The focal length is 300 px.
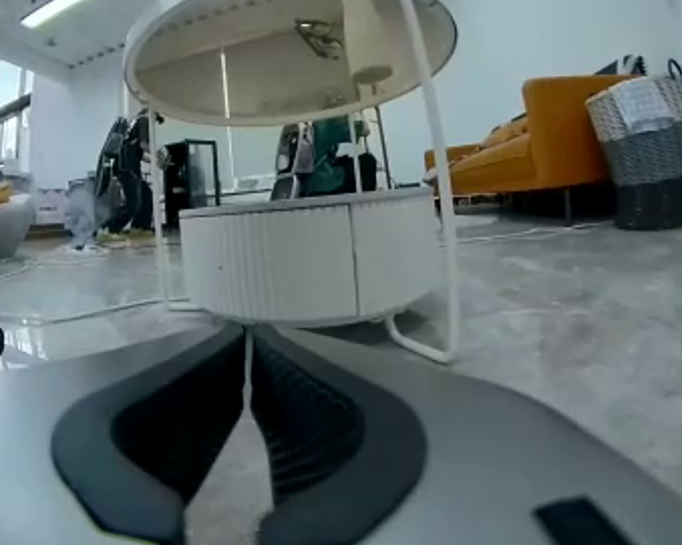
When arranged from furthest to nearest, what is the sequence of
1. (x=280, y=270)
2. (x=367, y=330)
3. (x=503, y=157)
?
(x=503, y=157) → (x=367, y=330) → (x=280, y=270)

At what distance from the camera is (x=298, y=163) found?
1912mm

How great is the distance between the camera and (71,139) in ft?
10.644

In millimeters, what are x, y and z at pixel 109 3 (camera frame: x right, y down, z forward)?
(-2570, -3020, 1888)

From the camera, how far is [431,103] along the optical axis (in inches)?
11.28

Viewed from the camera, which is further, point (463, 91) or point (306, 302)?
point (463, 91)

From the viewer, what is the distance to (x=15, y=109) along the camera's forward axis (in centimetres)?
294.0

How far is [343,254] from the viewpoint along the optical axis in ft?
1.190

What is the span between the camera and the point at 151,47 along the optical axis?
271 mm

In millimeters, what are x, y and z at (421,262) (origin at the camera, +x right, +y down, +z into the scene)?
(108, -11, 428)

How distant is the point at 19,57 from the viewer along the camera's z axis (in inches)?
75.95

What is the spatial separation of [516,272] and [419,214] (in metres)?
0.394

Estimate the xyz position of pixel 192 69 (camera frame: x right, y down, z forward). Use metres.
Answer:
(-0.225, -0.313, 0.363)

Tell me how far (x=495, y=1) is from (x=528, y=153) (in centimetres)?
172.9

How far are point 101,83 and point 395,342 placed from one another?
5290 mm

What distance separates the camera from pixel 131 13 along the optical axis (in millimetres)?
2205

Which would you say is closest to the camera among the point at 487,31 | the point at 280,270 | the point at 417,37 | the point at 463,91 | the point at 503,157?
the point at 417,37

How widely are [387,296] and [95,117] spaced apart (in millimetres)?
5151

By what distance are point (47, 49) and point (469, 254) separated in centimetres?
551.2

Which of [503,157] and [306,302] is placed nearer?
[306,302]

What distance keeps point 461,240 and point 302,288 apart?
939mm

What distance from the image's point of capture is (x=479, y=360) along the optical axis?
353mm

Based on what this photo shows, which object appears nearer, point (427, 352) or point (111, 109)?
point (427, 352)
